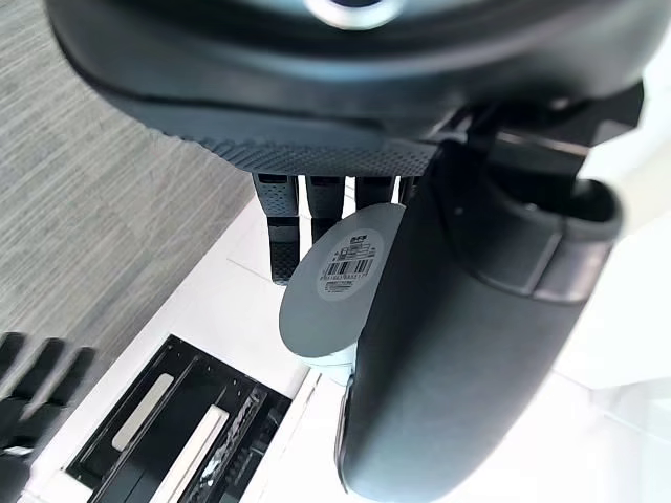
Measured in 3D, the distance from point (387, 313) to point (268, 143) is 0.042 m.
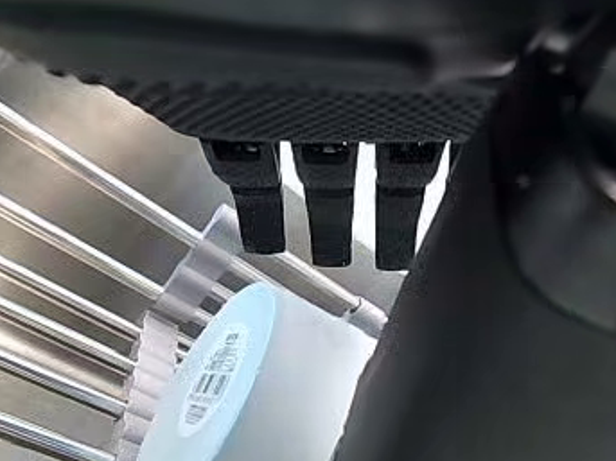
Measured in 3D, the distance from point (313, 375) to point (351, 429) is 0.067 m.
